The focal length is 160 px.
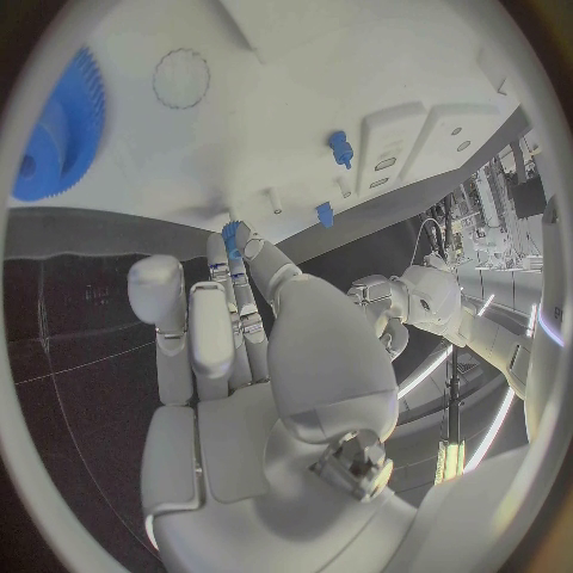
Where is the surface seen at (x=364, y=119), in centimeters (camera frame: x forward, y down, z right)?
(8.0, -9.3, 5.9)

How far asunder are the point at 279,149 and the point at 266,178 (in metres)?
0.028

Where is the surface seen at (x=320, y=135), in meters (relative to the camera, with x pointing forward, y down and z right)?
(0.091, -0.084, 0.028)

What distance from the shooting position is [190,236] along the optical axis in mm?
165

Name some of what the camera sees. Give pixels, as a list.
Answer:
- blue gear [60,133]

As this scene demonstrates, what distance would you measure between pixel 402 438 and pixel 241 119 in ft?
11.415

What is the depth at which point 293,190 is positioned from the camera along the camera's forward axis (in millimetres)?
152

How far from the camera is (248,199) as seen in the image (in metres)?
0.143

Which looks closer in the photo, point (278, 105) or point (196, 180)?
point (278, 105)

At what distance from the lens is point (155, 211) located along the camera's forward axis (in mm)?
101

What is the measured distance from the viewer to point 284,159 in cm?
10.6

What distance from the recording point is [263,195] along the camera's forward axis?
14.3cm

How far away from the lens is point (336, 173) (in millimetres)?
141

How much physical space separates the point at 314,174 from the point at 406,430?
349.9cm

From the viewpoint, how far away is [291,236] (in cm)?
30.9

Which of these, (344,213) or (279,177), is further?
(344,213)

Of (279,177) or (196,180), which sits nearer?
(196,180)

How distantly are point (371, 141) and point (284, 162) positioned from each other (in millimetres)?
71
